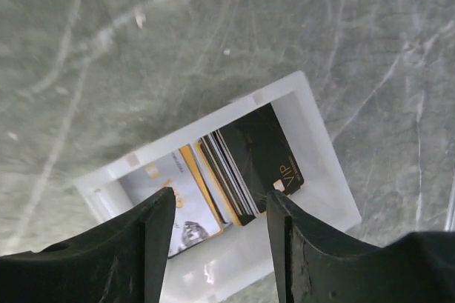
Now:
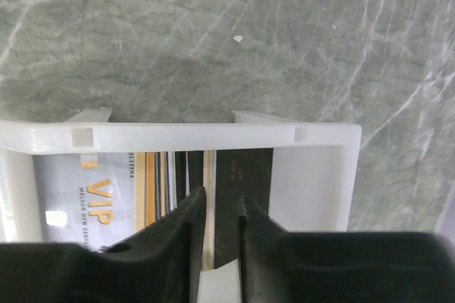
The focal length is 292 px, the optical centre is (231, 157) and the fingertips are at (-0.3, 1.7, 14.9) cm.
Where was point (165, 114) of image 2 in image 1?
[183, 116]
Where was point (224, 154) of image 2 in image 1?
[228, 129]
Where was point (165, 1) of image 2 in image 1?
[170, 38]
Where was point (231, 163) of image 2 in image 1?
[237, 133]
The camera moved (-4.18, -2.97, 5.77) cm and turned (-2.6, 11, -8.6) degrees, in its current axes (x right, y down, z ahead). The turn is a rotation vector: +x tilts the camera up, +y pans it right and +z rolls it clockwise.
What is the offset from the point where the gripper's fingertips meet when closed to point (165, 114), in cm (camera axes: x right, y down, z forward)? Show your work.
In image 1: (183, 116)
Lens distortion: small
Without the rotation = (183, 116) rotated by (2.6, -11, 8.6) degrees = (131, 88)
Parallax in x = 131 - 165 = -34 px
Pixels from centre = 131 - 231 = -100 px
Depth = (focal length * move right - pixels from centre * move ahead) / parallax = (292 * (-4.18) - (-100) * 5.77) / (-34) = (-1220.56 - (-577)) / (-34) = -643.56 / (-34) = 18.9 cm
Right of the camera = (x - centre x) * depth / focal length = (165 - 231) * 18.9 / 292 = -4.3 cm
Down from the camera = (y - centre y) * depth / focal length = (114 - 157) * 18.9 / 292 = -2.8 cm
From the fingertips = (right, down, depth) - fingertips = (-4.3, -2.8, 18.9) - (-0.3, 1.7, 14.9) = (-4.0, -4.5, 4.0) cm
Would the fingertips close on that exact spot? no
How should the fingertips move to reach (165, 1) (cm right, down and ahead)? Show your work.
In image 1: (170, 38)
Lens distortion: small
Without the rotation = (170, 38) rotated by (2.6, -11, 8.6) degrees = (128, 2)
Parallax in x = 128 - 165 = -37 px
Pixels from centre = 128 - 231 = -103 px
Depth = (focal length * move right - pixels from centre * move ahead) / parallax = (292 * (-4.18) - (-103) * 5.77) / (-37) = (-1220.56 - (-594.31)) / (-37) = -626.25 / (-37) = 16.9 cm
Right of the camera: about -3.9 cm
Down from the camera: about -9.2 cm
From the fingertips = (right, down, depth) - fingertips = (-3.9, -9.2, 16.9) - (-0.3, 1.7, 14.9) = (-3.6, -10.9, 2.0) cm
Would the fingertips close on that exact spot? no
